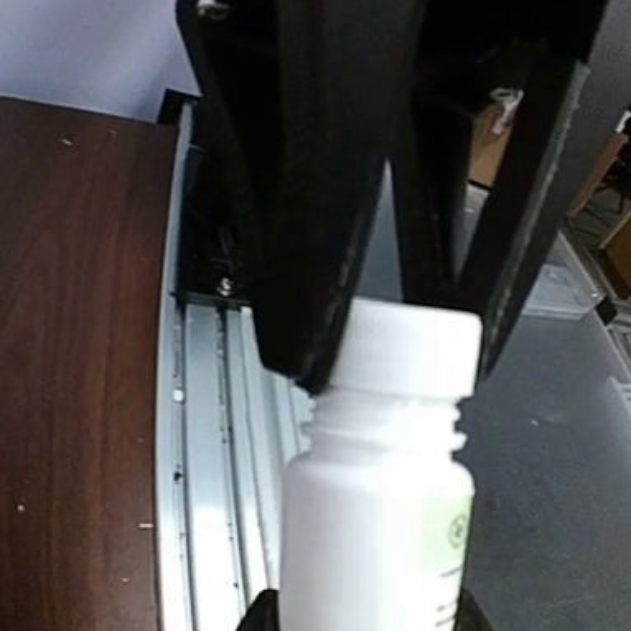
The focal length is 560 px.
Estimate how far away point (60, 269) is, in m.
0.351
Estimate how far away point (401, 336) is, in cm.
7.2
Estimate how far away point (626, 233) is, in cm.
274.8
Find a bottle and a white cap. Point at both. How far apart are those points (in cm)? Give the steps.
Bottle: at (378, 498), depth ≈ 7.0 cm
White cap: at (399, 350), depth ≈ 7.2 cm
Gap across the image ≈ 1.9 cm
Depth gap = 7.2 - 7.0 = 0.2 cm
Distance = √(gap across the image² + depth gap²) = √(1.9² + 0.2²) = 1.9 cm
